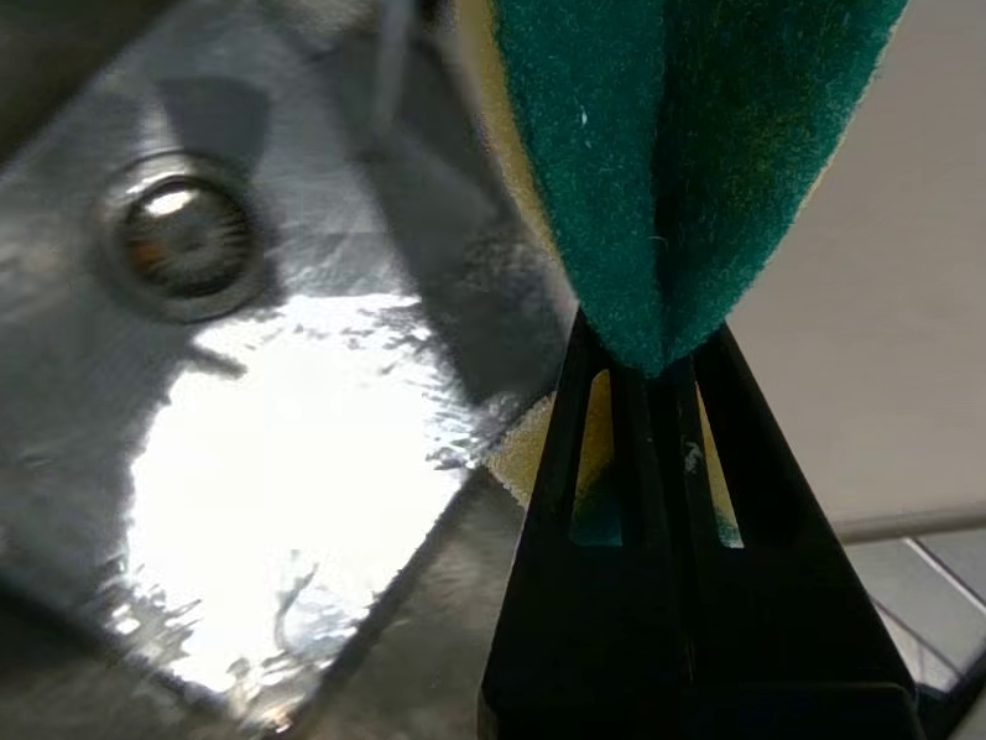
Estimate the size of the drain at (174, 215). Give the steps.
Physical size ≈ 11.4 cm
Endpoints: (157, 156), (205, 318)
Apparent size = √((205 - 157)² + (318 - 156)²) = 169 px
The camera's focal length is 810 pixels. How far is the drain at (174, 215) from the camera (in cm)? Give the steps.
Depth = focal length · physical size / apparent size = 810 · 11.4 / 169 = 54.6 cm
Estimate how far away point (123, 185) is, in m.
0.538
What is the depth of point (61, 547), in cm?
51.4
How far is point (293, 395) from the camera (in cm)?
57.7
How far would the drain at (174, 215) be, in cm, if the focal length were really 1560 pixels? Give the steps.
Depth = focal length · physical size / apparent size = 1560 · 11.4 / 169 = 105.2 cm
